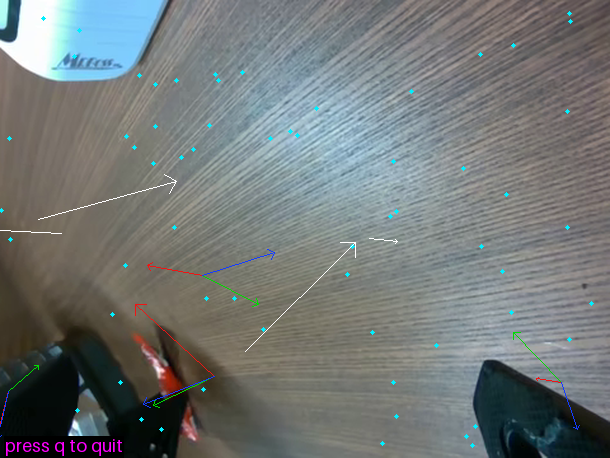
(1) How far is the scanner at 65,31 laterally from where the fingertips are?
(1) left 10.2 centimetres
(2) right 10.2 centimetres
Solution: 1
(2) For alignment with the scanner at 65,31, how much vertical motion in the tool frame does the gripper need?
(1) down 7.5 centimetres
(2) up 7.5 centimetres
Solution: 2
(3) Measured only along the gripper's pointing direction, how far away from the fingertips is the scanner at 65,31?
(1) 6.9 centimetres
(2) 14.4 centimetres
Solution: 2
